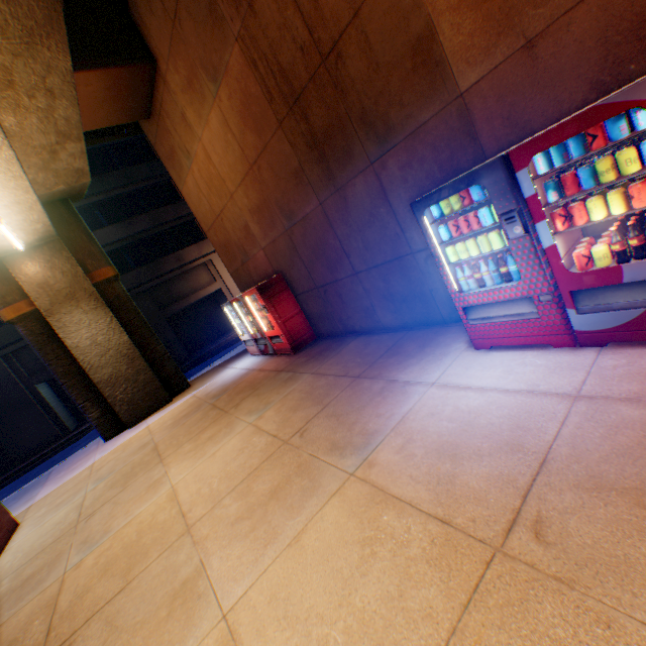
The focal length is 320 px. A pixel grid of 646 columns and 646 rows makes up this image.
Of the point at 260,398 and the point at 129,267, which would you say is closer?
the point at 260,398

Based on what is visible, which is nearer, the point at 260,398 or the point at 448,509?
the point at 448,509

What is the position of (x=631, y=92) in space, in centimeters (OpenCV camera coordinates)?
(205, -153, 215)

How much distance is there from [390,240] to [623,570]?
4593 millimetres

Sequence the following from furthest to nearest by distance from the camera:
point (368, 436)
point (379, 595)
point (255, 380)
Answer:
point (255, 380) → point (368, 436) → point (379, 595)

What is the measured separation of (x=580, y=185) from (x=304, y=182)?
451cm

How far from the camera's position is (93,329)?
10109 mm

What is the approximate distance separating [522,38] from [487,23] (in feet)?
1.27

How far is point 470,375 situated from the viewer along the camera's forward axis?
372 centimetres

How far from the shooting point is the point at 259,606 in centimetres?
242

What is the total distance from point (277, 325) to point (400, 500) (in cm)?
624

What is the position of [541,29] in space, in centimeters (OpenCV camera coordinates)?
(196, -262, 289)

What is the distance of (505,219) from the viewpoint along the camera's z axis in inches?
122

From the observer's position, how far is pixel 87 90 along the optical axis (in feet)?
24.0

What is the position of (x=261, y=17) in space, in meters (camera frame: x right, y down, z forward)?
(-0.93, -4.66, 4.93)

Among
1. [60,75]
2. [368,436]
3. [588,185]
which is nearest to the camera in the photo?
[588,185]

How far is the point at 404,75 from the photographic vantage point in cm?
390

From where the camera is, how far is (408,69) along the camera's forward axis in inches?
151

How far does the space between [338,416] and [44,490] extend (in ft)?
31.3

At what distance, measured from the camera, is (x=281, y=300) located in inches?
336

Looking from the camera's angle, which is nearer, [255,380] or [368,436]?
[368,436]

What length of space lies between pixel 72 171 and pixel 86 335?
4.71 metres

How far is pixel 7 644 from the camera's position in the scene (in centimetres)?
352
